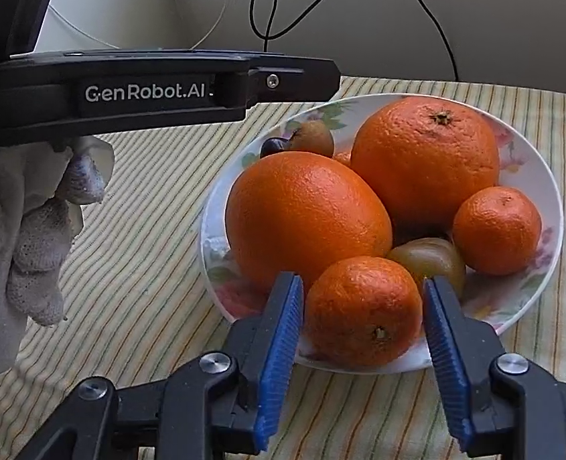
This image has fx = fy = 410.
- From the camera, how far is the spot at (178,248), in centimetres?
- about 24.9 centimetres
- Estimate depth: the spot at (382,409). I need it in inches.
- about 6.0 inches
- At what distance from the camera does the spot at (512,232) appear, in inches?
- about 5.3 inches
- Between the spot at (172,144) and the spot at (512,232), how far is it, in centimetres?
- about 27.0 centimetres
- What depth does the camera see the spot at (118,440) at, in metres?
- about 0.072 metres
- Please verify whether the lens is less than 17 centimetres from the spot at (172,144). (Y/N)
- N
